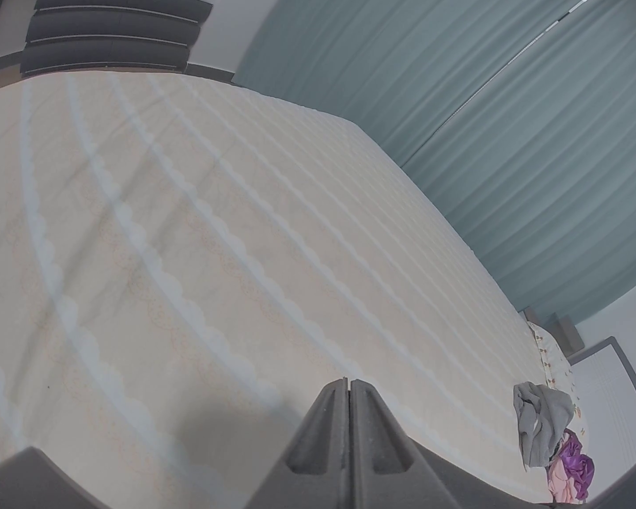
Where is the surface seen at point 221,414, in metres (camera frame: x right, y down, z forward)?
(-0.071, 0.110, 0.135)

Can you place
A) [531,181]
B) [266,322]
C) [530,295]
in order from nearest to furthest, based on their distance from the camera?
[266,322], [531,181], [530,295]

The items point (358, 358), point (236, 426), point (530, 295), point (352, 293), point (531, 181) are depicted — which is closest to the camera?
point (236, 426)

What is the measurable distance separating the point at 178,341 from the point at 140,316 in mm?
34

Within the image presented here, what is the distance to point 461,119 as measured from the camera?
3.416ft

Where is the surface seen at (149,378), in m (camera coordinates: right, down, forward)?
(-0.115, 0.080, 0.125)

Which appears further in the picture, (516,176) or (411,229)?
(516,176)

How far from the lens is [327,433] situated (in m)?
0.061

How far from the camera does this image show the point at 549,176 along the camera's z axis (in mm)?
879

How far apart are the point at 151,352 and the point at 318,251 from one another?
215mm

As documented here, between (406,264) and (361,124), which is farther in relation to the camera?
(361,124)

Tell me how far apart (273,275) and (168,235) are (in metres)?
0.108

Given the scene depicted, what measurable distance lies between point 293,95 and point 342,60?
1.394ft

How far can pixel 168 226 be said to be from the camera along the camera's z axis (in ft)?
0.658

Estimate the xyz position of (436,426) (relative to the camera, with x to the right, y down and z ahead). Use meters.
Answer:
(0.142, 0.216, 0.218)

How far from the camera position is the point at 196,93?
0.384 metres

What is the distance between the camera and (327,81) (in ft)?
4.374

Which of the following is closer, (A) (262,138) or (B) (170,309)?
(B) (170,309)

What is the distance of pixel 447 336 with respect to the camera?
0.356 m

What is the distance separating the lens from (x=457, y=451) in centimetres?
20.5

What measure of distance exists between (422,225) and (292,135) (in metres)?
0.458

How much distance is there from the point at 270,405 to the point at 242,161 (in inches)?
12.37

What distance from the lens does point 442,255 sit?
611 millimetres
